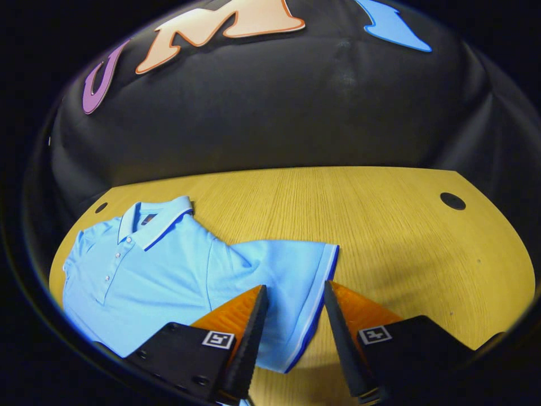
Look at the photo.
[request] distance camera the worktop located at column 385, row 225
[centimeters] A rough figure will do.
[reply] From the viewpoint of this photo, the worktop located at column 385, row 225 is 19 centimeters away.
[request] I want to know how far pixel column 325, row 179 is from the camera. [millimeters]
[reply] Relative to the camera, pixel column 325, row 179 sits at a depth of 317 millimeters.
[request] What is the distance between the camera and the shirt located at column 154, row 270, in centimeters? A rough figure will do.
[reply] Along the camera's viewing axis, the shirt located at column 154, row 270 is 17 centimeters out.
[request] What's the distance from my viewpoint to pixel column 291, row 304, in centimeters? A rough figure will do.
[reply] Along the camera's viewing axis, pixel column 291, row 304 is 13 centimeters out.
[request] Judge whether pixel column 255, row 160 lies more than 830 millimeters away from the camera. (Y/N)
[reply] N
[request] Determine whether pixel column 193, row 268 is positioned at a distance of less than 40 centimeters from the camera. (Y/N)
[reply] Y
